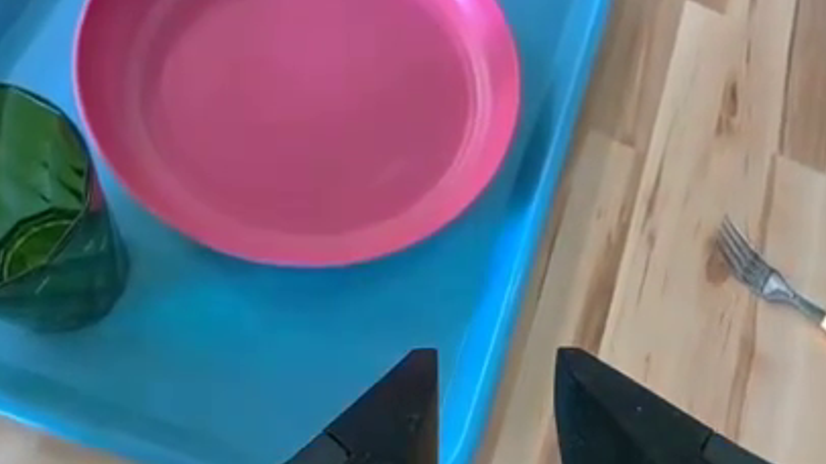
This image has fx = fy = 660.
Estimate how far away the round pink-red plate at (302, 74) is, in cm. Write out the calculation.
Physical size ≈ 24.7 cm
Edges: (76, 80), (517, 80)
Apparent size = 517 - 76 = 441 px
Distance from the camera = focal length · physical size / apparent size = 660 · 24.7 / 441 = 37.0 cm
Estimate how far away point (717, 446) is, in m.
0.07
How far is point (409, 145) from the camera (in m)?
0.40
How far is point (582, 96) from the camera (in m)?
0.43
